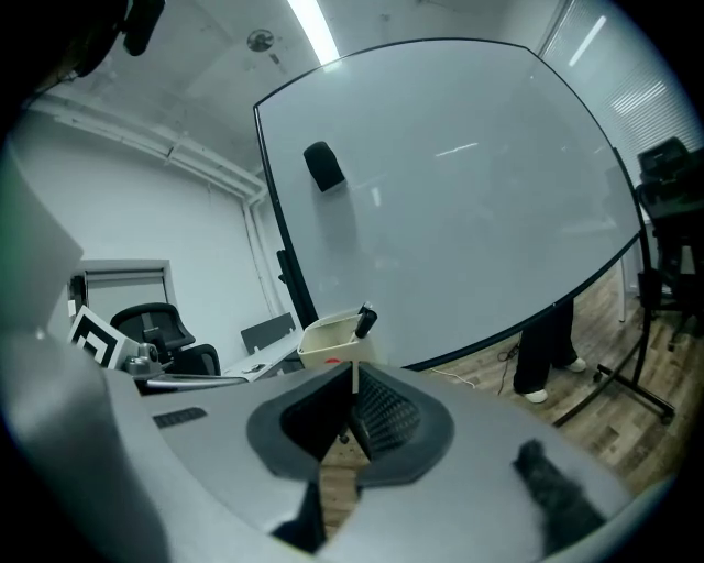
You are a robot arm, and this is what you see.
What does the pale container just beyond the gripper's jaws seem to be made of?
Plastic, by the look of it
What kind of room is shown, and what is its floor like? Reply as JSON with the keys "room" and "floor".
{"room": "office", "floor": "wood-look planks"}
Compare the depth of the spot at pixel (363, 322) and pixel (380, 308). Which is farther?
Pixel (380, 308).
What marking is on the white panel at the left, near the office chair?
Black and white square pattern
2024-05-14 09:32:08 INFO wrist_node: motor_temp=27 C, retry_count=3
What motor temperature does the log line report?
The log line reports a motor temperature of 27 C.
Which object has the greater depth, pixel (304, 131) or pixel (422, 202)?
Pixel (304, 131).
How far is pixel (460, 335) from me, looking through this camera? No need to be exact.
About 270 mm.
